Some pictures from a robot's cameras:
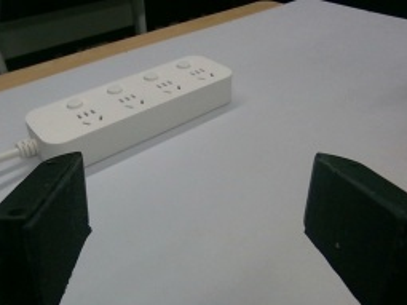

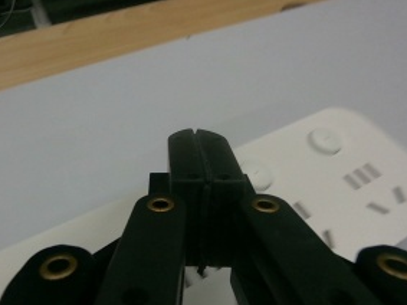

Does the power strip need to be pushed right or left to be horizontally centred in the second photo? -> Left
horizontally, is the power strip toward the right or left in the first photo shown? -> Left
